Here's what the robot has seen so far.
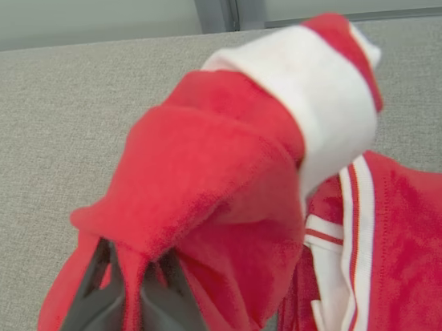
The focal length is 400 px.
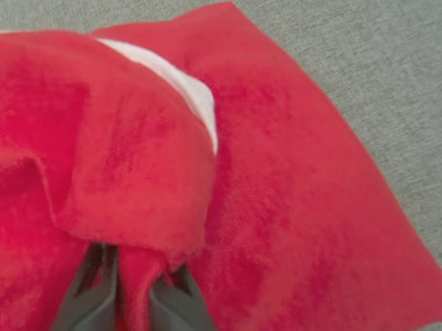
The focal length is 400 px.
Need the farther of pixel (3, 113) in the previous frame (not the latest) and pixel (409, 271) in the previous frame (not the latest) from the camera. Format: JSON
{"result": "pixel (3, 113) in the previous frame (not the latest)"}
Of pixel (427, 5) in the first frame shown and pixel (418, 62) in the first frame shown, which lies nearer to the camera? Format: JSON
{"result": "pixel (418, 62) in the first frame shown"}
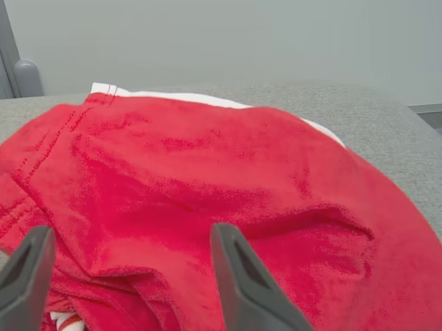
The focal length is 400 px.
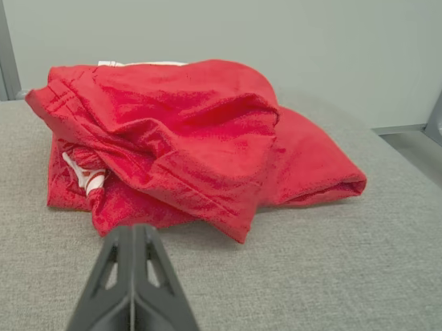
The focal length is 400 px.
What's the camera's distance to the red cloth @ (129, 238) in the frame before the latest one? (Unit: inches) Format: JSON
{"result_in": 6.0}
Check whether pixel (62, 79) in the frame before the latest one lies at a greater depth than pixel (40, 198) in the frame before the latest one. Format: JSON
{"result": true}
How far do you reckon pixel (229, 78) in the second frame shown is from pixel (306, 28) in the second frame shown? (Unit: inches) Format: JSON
{"result_in": 2.1}
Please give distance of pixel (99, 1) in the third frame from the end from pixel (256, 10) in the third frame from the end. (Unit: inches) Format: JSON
{"result_in": 2.9}
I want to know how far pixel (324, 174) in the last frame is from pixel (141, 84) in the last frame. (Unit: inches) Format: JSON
{"result_in": 5.3}
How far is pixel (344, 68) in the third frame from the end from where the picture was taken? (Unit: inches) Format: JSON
{"result_in": 6.9}
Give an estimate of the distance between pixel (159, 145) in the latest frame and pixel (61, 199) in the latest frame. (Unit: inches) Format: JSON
{"result_in": 3.0}
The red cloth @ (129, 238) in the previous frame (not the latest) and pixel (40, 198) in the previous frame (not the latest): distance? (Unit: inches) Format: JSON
{"result_in": 1.6}
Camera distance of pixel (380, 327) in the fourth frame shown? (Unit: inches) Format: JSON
{"result_in": 8.3}
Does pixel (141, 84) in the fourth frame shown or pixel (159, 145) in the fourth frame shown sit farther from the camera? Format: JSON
{"result": "pixel (141, 84) in the fourth frame shown"}
